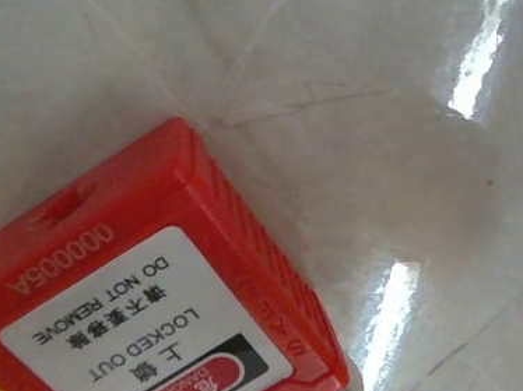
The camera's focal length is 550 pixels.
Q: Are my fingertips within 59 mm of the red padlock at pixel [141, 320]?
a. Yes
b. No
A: a.
